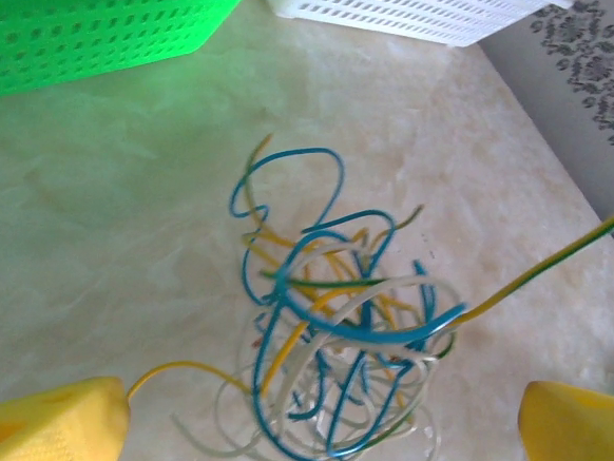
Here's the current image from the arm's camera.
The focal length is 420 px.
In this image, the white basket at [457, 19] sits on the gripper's right.
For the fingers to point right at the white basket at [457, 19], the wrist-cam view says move up.
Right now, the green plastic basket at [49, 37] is 15.2 cm from the gripper tips.
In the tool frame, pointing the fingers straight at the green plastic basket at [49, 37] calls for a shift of 9.6 cm to the left and 7.6 cm up.
